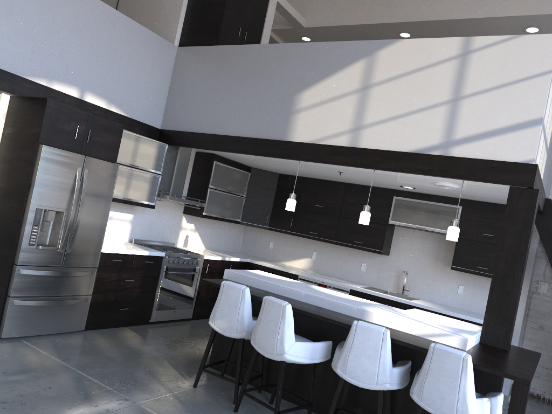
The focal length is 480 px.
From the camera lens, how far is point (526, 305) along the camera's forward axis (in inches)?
240

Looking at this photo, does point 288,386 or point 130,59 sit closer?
point 288,386

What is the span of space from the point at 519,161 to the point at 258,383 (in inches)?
115

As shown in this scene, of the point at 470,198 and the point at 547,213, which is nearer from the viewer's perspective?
the point at 547,213

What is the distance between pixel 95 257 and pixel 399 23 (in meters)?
5.12

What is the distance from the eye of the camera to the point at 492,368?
3030mm

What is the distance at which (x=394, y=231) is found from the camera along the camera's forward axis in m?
6.82

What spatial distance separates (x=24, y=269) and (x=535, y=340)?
5.96 metres

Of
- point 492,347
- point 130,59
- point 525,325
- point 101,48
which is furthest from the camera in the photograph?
point 525,325

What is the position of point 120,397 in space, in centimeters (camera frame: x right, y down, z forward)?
(-116, 136, 356)

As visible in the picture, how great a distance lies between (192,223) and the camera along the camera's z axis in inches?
277

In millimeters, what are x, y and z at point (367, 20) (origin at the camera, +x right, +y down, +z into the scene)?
(1332, -2822, 6966)

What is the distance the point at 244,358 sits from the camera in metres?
4.45

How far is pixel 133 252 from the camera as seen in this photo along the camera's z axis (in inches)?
209

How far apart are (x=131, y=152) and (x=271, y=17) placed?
2.94m

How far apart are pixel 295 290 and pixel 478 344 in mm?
1563

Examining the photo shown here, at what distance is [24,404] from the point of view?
3.14 m

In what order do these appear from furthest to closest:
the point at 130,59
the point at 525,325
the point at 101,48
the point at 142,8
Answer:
the point at 142,8 > the point at 525,325 > the point at 130,59 > the point at 101,48

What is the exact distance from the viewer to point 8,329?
4246 millimetres

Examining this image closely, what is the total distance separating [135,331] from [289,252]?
301 centimetres

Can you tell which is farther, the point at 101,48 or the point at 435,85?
the point at 101,48

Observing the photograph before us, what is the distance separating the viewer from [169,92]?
245 inches

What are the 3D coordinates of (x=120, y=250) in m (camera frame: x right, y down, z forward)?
(-1.68, 0.39, 5.15)
